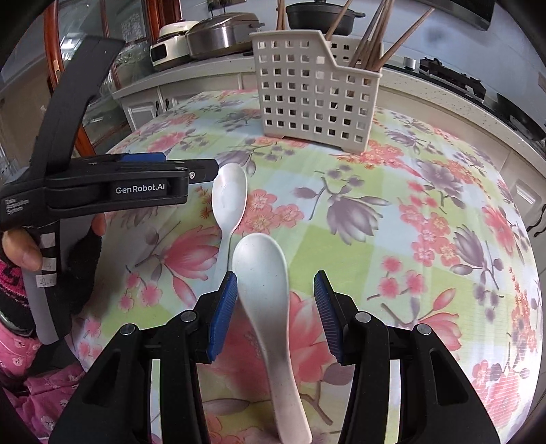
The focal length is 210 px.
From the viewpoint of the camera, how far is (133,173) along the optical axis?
0.283 feet

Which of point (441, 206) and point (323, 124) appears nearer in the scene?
point (441, 206)

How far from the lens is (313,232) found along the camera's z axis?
6.60 inches

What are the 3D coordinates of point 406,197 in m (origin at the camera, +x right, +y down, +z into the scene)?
(0.138, -0.030, 0.189)

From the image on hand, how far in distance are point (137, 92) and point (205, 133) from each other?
0.71 metres

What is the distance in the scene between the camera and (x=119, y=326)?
0.12 metres

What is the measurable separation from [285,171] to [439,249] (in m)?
0.17

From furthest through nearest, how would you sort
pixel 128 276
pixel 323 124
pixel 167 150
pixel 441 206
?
pixel 167 150
pixel 323 124
pixel 441 206
pixel 128 276

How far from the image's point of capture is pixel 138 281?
0.14 meters

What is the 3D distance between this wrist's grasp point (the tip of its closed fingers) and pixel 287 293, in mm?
11

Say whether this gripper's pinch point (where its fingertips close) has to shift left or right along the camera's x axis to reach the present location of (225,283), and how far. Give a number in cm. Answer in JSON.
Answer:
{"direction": "left", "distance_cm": 2.7}

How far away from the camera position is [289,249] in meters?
0.16

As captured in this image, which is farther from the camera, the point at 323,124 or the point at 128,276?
the point at 323,124

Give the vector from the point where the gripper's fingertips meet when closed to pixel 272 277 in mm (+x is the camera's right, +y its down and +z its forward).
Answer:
(-2, -2, 9)

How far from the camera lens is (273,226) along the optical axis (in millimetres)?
173

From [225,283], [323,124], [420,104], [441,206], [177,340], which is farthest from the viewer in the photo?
[420,104]

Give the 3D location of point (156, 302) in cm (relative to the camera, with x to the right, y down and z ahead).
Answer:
(-8.9, 5.8, 13.4)

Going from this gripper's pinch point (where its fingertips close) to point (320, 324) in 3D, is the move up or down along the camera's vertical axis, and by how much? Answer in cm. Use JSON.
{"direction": "down", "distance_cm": 2.6}

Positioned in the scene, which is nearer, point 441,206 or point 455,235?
point 455,235

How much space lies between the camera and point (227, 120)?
1.098ft

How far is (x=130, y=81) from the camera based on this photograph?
0.95 meters

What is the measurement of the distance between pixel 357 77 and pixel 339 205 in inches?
5.41

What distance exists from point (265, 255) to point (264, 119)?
194mm

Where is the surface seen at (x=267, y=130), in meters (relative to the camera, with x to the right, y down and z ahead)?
(-0.010, -0.129, 0.268)

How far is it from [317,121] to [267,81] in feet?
0.26

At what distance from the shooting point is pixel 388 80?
0.30 metres

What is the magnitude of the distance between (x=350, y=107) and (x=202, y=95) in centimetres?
48.2
